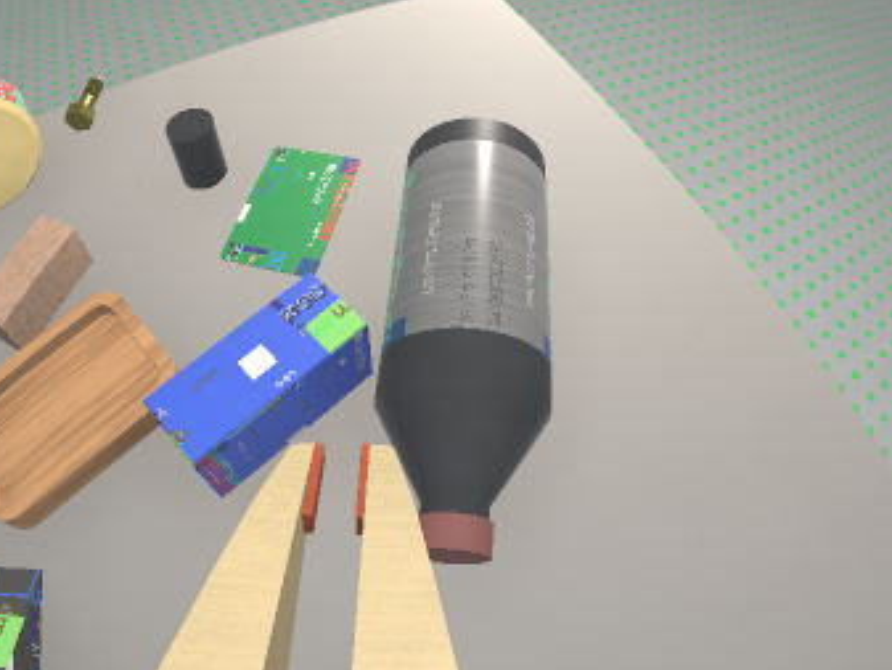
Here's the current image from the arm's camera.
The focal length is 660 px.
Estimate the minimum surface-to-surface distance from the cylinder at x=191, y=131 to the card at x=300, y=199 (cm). 2.1 cm
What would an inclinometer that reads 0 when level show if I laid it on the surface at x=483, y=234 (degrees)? 4 deg
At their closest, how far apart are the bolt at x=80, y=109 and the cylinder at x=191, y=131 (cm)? 8.5 cm
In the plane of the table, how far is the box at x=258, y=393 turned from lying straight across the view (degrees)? 46 deg
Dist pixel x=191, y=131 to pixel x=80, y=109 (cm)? 11.0 cm
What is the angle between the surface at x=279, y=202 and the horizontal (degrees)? 0 deg
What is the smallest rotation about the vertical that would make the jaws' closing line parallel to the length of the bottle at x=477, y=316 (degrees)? 84 deg
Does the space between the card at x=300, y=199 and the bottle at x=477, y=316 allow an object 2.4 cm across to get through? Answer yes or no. Yes
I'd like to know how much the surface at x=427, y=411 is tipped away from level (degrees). 41 deg
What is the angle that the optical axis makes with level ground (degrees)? 60 deg
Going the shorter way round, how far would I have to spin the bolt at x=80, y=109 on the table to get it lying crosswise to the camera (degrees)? 90 deg
